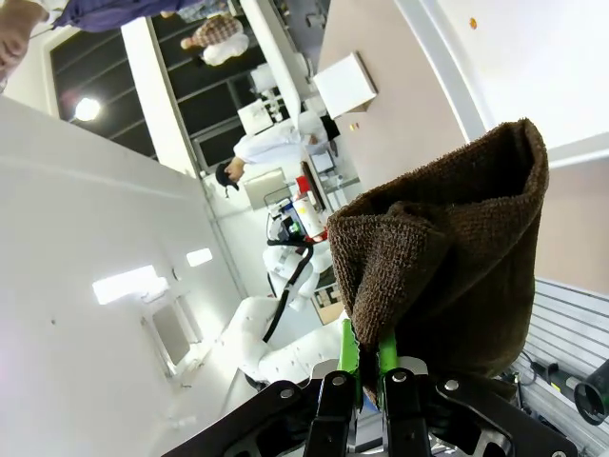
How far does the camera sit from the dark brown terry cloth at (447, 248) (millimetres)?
About 105 millimetres from the camera.
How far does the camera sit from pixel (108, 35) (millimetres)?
About 4835 millimetres from the camera.
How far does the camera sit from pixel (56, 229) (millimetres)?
About 1934 millimetres from the camera.
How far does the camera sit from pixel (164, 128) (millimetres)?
About 5295 millimetres from the camera.
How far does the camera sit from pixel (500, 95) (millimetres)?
About 307 millimetres from the camera.
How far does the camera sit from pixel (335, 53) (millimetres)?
About 790 millimetres from the camera.
